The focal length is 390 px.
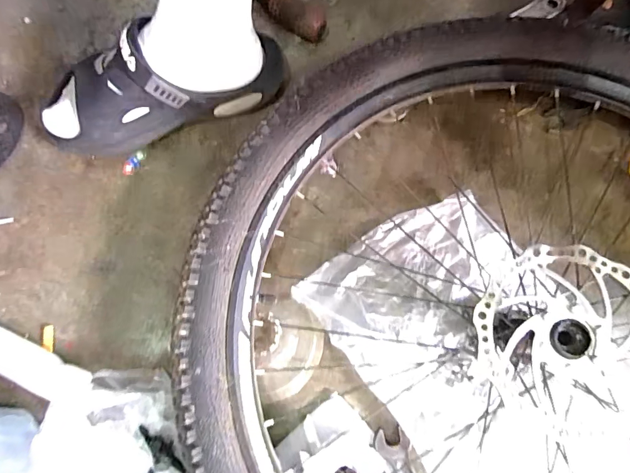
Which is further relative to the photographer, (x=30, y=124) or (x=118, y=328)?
(x=30, y=124)

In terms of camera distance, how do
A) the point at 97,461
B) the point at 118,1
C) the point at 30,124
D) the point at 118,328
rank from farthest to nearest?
the point at 118,1 → the point at 30,124 → the point at 118,328 → the point at 97,461

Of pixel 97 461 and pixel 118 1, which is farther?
pixel 118 1

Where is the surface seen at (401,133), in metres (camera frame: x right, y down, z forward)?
(0.100, -0.121, 0.474)

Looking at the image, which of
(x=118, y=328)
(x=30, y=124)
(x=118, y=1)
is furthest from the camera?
(x=118, y=1)

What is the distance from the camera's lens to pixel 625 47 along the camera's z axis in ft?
1.416

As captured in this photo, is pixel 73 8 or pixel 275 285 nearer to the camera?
pixel 275 285

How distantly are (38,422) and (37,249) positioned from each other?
0.181m

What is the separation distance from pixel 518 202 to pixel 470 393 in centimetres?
21.4

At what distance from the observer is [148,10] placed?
1.632 feet

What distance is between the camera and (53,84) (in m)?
0.466

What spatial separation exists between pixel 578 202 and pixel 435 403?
0.890 feet

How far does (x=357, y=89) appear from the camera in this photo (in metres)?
0.408

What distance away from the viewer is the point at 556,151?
47.5 cm

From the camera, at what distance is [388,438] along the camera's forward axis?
396 mm

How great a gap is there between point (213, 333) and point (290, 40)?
371mm

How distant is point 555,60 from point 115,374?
1.845 ft

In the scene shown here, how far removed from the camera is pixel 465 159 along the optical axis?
467mm

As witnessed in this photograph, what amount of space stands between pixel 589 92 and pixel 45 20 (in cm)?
65.4

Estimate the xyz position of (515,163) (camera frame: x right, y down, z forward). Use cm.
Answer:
(22.8, -8.4, 47.1)

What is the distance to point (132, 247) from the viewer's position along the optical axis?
1.395 feet

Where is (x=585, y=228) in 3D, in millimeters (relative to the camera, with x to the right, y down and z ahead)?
(292, -9, 454)

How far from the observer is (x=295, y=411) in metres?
0.400
